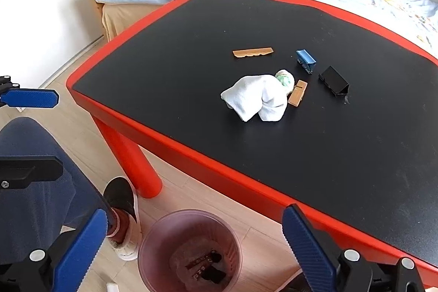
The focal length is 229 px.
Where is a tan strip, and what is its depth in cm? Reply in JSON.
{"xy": [252, 52], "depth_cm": 30.3}
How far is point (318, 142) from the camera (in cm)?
21.0
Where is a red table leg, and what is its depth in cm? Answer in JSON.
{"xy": [134, 162], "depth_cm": 56.6}
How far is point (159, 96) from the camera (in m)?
0.28
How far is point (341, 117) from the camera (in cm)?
22.3
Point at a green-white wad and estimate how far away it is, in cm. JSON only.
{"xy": [284, 78], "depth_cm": 24.4}
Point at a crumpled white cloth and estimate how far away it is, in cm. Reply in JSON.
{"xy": [252, 99], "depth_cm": 21.4}
